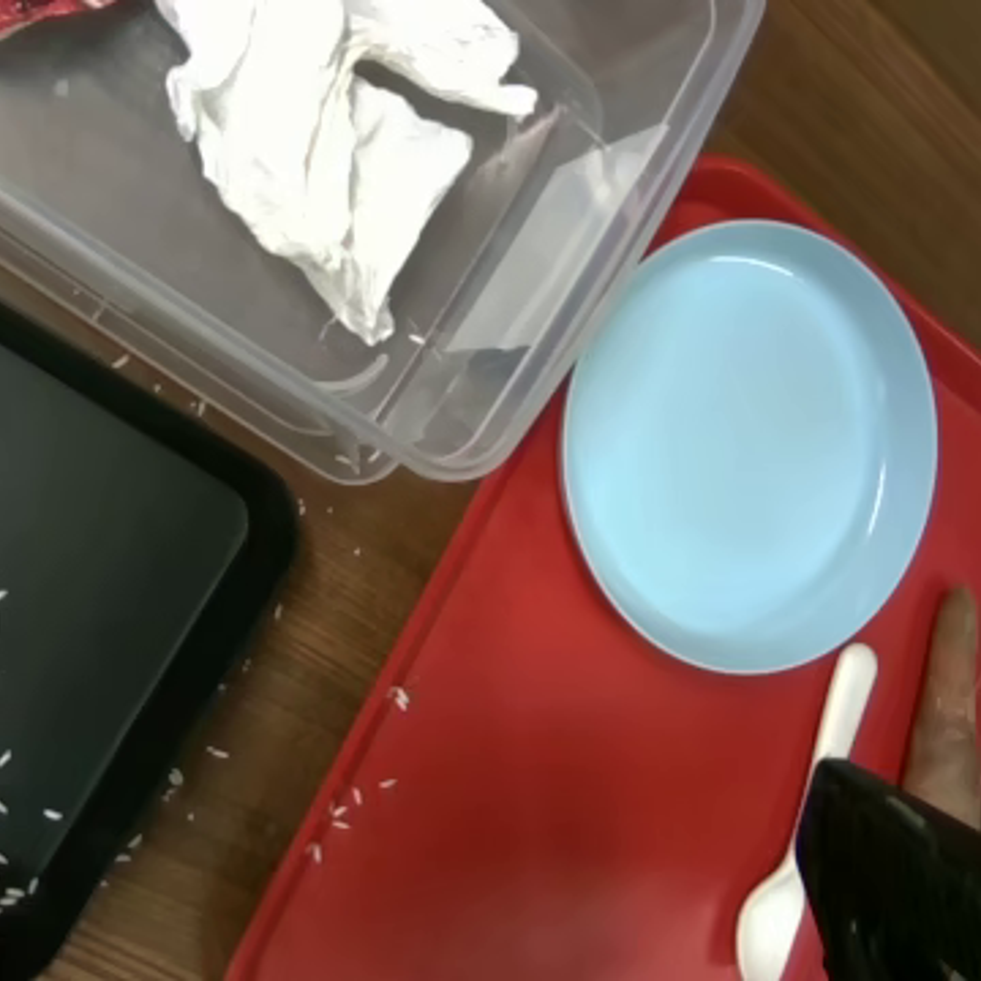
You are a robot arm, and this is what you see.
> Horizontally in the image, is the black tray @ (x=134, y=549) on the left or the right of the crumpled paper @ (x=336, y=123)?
left
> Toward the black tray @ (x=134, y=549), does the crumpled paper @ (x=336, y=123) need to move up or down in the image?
down
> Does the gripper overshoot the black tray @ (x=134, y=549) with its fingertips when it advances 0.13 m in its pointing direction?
no
